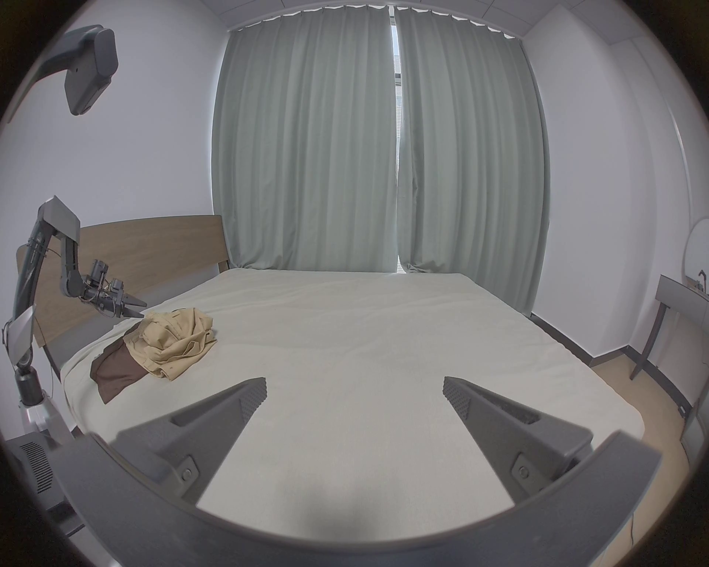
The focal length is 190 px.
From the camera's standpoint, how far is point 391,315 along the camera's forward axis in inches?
30.03

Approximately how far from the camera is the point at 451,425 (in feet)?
0.976

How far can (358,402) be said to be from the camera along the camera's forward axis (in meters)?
0.375

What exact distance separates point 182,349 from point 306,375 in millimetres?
391

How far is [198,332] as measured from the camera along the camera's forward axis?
1.592ft

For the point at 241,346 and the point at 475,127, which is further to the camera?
the point at 475,127

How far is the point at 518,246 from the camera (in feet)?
4.170

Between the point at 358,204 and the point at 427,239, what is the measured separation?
562 millimetres

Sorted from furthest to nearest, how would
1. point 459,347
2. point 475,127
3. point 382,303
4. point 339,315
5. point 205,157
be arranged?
1. point 205,157
2. point 475,127
3. point 382,303
4. point 339,315
5. point 459,347

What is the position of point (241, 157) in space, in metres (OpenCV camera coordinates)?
(-0.893, -1.008, 1.208)

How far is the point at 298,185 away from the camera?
51.48 inches

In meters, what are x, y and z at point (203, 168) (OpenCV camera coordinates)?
(-1.225, -0.943, 1.156)

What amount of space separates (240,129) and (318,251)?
120.8 cm

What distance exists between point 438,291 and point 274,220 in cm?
127.4

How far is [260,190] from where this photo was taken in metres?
1.297

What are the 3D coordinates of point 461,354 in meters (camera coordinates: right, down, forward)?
(0.324, 0.210, 0.511)

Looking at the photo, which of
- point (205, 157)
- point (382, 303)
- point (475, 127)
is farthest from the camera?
point (205, 157)

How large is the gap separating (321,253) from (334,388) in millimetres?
1176

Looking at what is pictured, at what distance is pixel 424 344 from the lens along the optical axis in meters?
0.574

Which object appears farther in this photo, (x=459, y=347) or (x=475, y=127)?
(x=475, y=127)

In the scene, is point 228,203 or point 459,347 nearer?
point 459,347

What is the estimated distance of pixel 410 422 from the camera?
319 millimetres

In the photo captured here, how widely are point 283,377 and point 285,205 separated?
127.1 cm
